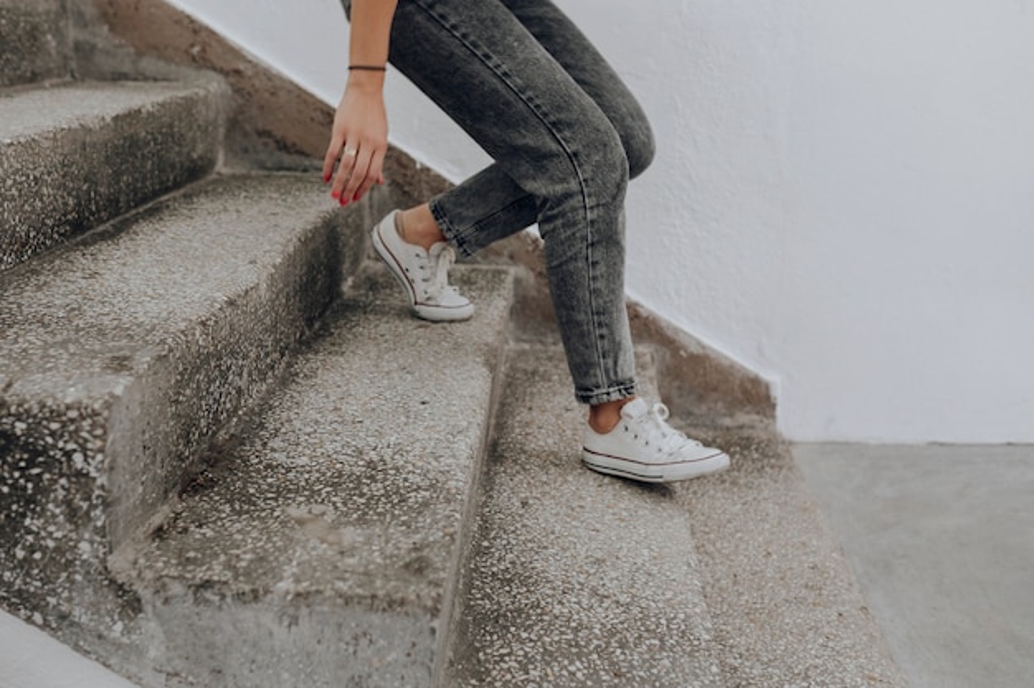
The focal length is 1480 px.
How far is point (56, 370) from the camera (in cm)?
202.9
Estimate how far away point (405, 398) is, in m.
2.491
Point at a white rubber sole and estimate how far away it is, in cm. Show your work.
Position in the image: (654, 469)
Edge pixels: (585, 466), (727, 467)
Span in pixels = √((727 − 585)² + (467 − 466)²) = 142 px
Actual span ≈ 25.6 cm
Depth = focal length × actual span ÷ span in pixels = 1480 × 25.6 ÷ 142 = 266.8 cm
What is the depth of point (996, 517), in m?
2.983
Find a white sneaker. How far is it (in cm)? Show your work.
Position in the image: (649, 447)
Edge pixels: (585, 438), (727, 461)
Span in pixels = √((727 − 585)² + (461 − 438)²) = 144 px
Actual span ≈ 25.9 cm
Depth = focal length × actual span ÷ span in pixels = 1480 × 25.9 ÷ 144 = 266.2 cm
